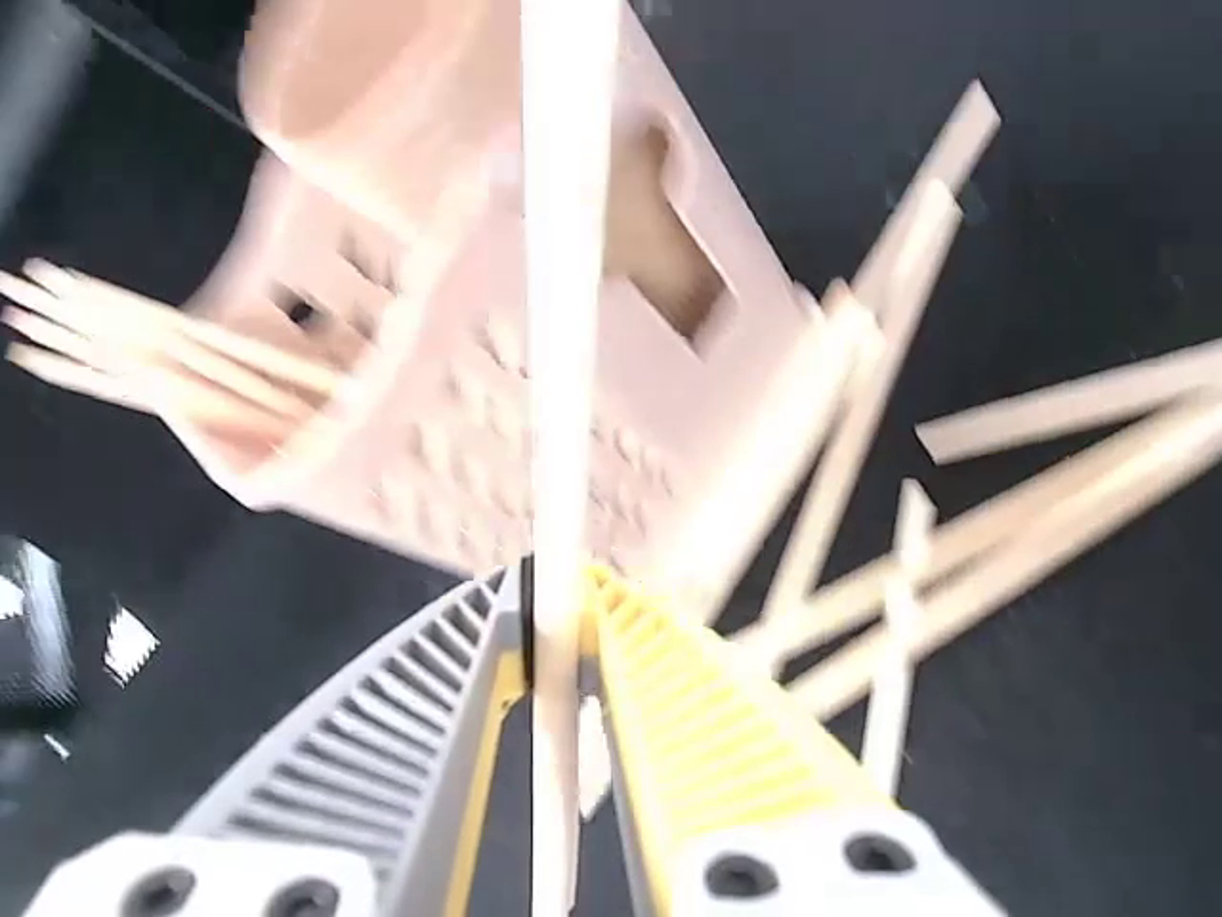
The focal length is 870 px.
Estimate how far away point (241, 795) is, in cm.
8.1
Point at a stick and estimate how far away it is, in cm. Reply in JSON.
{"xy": [1121, 392], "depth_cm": 25.9}
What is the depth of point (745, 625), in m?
0.294
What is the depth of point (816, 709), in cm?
27.0
